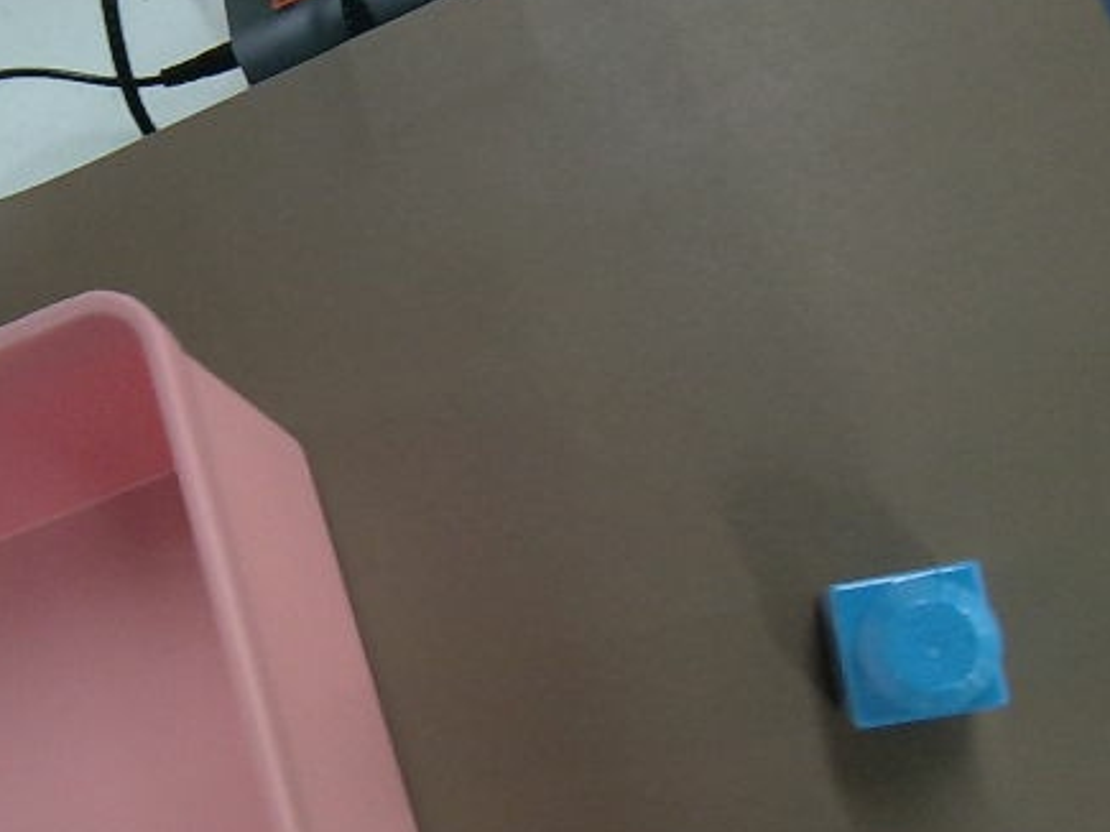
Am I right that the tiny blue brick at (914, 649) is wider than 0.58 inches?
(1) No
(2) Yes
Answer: 2
